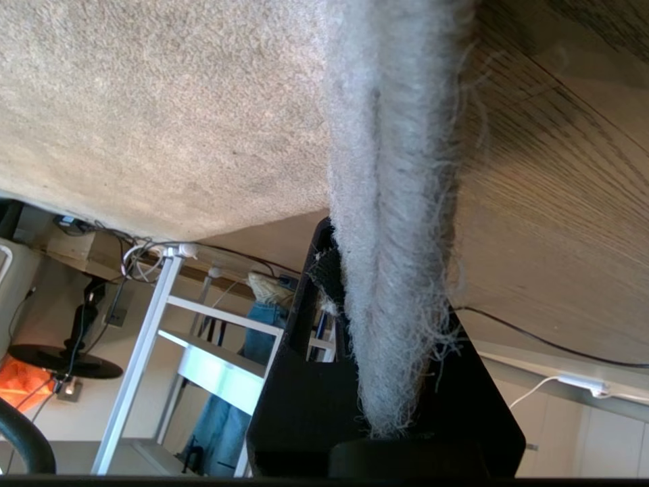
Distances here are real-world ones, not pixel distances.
What distance separates point (248,376) from point (48,142)?
98.5 cm

What is the depth value of point (48,142)?
52.9 cm

does point (175,55) sit further than 41 cm away from the lens
(yes/no)
no

Out of point (88,350) and point (248,376), which is closer in?
point (248,376)

How far does point (175,55) sit from point (88,350)?
205.2 cm

Quick one: depth of point (103,132)?
42.3 cm

Checking: how far is point (184,239) from my camera right now?
110.6 cm

how far is it point (103,132) to point (184,239)
70.3 cm

